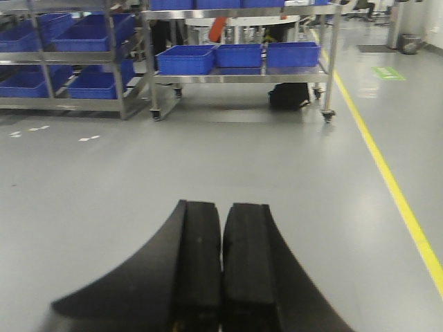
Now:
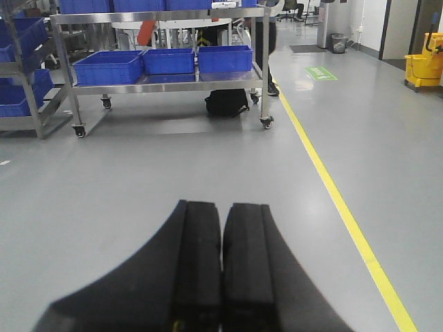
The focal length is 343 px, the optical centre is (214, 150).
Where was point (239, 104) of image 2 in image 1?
[301, 99]
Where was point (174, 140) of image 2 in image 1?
[239, 127]
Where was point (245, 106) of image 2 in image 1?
[307, 100]
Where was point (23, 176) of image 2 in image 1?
[111, 147]
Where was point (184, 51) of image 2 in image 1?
[253, 46]
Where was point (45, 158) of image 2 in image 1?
[128, 135]
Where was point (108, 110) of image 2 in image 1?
[179, 98]
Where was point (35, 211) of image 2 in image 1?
[123, 174]
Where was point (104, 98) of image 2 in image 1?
[177, 88]
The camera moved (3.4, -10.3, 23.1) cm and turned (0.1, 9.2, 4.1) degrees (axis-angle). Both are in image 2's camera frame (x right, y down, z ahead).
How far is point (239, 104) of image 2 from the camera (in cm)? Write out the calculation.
Same point in image 1: (301, 99)
Lens distortion: small
Without the rotation = (301, 99) rotated by (-0.1, -9.2, -4.1) degrees = (241, 97)
Shift in y = 97 − 104 = -7 px, too small to triangulate
Depth ≈ 285.8 cm
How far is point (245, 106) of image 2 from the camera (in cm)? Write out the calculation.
Same point in image 1: (307, 100)
Lens distortion: small
Without the rotation = (307, 100) rotated by (-0.1, -9.2, -4.1) degrees = (246, 98)
Shift in y = 98 − 106 = -8 px, too small to triangulate
Depth ≈ 300.1 cm
